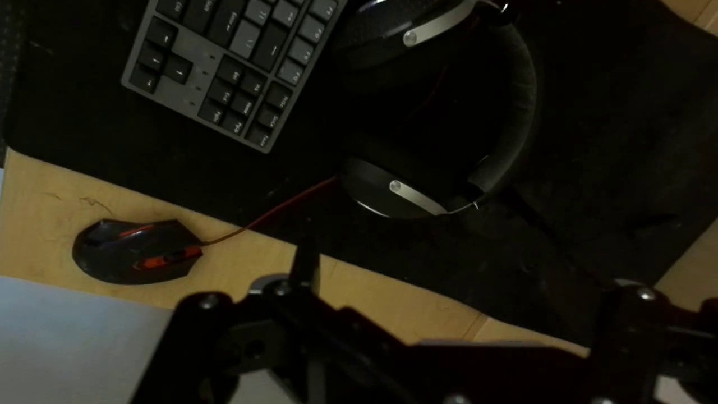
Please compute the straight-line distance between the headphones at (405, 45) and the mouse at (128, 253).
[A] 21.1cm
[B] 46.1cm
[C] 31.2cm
[C]
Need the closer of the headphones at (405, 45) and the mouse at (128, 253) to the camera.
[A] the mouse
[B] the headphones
[B]
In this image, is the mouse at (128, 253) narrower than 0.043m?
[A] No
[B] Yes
[A]
